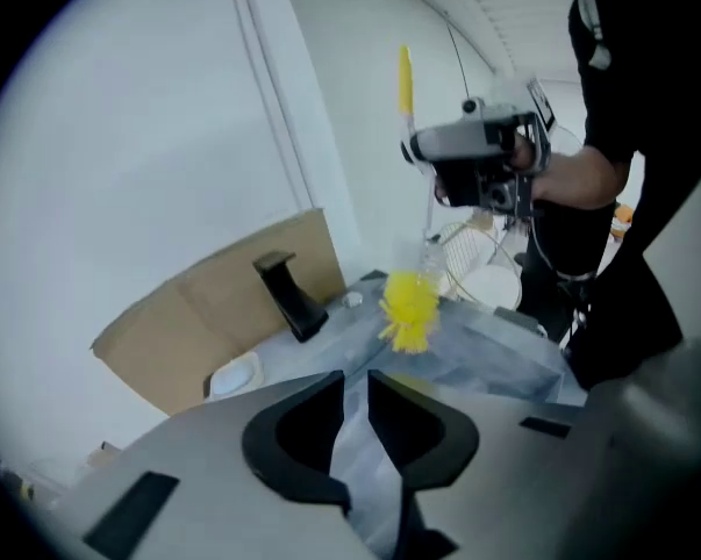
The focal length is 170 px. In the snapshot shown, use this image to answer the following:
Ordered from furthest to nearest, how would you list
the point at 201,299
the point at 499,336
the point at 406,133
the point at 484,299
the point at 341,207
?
the point at 484,299
the point at 341,207
the point at 201,299
the point at 499,336
the point at 406,133

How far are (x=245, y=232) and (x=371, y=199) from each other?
559mm

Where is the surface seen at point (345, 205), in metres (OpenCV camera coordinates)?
(-0.012, -0.189, 0.422)

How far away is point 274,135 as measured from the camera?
0.983 feet

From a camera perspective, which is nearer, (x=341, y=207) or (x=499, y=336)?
(x=499, y=336)

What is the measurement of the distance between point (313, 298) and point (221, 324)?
0.216 metres

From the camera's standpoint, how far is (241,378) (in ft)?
0.854

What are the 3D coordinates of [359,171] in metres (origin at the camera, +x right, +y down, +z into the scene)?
(0.036, -0.439, 0.644)

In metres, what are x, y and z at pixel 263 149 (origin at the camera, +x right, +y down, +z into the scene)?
(-0.183, -0.275, 0.299)

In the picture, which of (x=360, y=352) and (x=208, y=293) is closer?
(x=208, y=293)

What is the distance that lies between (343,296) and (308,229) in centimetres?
18.3

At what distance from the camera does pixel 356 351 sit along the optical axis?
36.8 cm

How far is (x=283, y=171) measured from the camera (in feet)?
1.111

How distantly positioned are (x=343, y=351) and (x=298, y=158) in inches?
16.64

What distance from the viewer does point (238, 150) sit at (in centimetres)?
27.3

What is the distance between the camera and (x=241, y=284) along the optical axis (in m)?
0.321

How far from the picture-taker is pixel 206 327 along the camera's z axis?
0.296 metres

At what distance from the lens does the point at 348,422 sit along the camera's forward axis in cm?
29.1

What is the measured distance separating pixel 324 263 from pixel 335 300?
0.097m

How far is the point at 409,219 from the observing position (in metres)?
0.899

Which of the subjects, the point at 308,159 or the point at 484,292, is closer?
the point at 308,159

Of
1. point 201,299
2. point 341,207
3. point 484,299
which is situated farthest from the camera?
point 484,299

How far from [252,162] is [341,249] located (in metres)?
0.287
